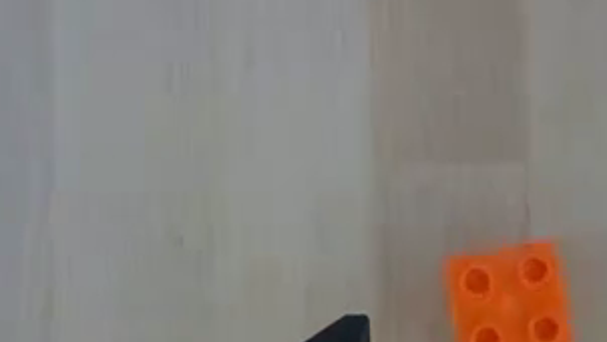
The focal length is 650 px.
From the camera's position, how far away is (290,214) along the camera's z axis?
200 millimetres

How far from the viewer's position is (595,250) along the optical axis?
0.608 feet

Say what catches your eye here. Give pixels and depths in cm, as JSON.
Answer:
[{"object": "square orange block", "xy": [509, 304], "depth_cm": 16.7}]

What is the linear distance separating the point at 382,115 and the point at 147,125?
0.07 m

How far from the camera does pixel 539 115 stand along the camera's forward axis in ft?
0.64

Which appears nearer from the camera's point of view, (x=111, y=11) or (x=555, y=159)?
(x=555, y=159)

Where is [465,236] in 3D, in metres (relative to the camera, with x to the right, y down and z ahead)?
(0.049, 0.020, 0.192)

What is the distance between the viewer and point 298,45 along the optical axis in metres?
0.21

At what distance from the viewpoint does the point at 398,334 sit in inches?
7.50

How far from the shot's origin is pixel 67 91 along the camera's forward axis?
0.702 ft

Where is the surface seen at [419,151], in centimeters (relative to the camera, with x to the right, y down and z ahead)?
(3.5, -0.6, 19.7)

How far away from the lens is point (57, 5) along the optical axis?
218 millimetres

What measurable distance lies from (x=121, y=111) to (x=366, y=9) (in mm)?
79

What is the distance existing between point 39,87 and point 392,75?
0.343ft

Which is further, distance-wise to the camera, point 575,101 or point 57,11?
point 57,11

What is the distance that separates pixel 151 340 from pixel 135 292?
15 mm

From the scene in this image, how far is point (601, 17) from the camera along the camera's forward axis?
195mm

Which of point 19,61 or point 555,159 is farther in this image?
point 19,61
